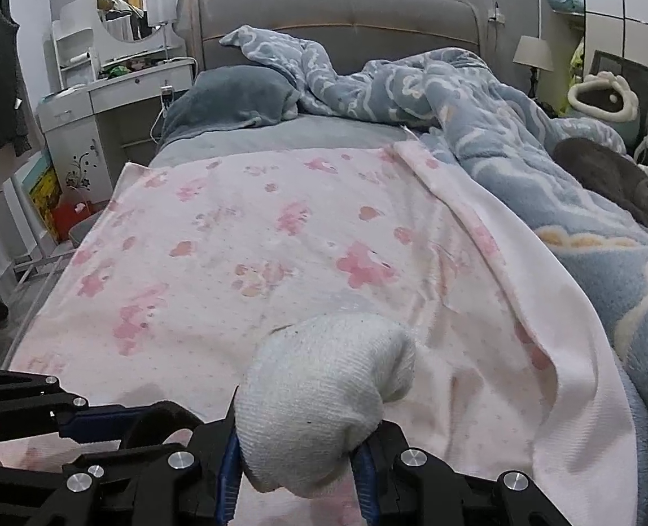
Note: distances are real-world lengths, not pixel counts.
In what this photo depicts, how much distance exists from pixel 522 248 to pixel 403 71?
717 mm

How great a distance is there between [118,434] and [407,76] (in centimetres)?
86.2

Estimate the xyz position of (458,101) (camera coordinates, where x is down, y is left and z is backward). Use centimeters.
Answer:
(-27.0, -22.3, -49.7)

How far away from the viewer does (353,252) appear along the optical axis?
1.048ft

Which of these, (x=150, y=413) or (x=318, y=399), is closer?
(x=318, y=399)

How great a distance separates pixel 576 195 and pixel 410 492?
33.1 cm

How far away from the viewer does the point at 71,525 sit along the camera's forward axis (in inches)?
1.50

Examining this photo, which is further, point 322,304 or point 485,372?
point 322,304

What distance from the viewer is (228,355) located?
220mm

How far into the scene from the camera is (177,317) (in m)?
0.252

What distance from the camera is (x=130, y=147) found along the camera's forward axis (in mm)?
1559

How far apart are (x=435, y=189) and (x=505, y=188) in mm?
71

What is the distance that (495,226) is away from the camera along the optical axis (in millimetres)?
242

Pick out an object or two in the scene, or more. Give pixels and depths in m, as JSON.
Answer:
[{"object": "soft white sock", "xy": [326, 397], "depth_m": 0.077}]

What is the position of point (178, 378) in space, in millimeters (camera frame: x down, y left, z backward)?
(74, 94, -202)

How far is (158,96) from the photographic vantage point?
4.164 feet

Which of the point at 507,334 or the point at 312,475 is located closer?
the point at 312,475

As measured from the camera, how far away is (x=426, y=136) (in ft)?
1.919
